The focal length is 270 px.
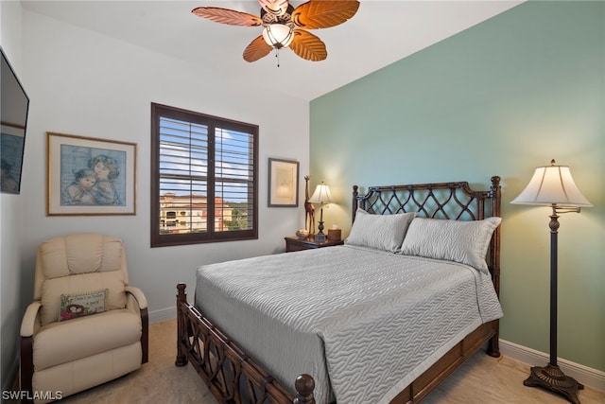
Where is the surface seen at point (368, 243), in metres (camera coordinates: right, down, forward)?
(0.70, 0.45, 2.86)

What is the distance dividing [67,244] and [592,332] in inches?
162

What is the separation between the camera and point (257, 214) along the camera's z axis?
3830 millimetres

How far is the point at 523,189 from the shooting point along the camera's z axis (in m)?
2.23

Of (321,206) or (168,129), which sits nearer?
(168,129)

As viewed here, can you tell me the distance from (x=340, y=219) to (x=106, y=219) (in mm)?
2813

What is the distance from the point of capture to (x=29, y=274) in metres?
2.31

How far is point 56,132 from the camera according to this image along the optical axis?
2414mm

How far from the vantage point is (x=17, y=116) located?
1.53 metres

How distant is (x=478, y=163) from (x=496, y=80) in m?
0.74

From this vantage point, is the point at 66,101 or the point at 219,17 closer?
the point at 219,17

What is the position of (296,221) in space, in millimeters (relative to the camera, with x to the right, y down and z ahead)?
(-99, 320, 4305)

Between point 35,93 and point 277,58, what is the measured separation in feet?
7.46

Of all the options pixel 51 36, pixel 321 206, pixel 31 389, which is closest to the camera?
pixel 31 389

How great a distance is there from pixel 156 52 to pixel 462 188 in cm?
352

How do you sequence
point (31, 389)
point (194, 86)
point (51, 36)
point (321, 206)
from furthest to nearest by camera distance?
point (321, 206)
point (194, 86)
point (51, 36)
point (31, 389)

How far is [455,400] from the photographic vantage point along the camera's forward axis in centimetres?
175

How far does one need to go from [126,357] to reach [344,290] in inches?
65.8

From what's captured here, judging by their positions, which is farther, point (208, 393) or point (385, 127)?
point (385, 127)

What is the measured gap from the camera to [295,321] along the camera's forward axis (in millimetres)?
1202

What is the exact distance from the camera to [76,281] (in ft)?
7.04

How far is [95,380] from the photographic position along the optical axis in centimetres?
180

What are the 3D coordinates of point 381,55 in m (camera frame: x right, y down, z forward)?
(0.89, -1.65, 3.00)
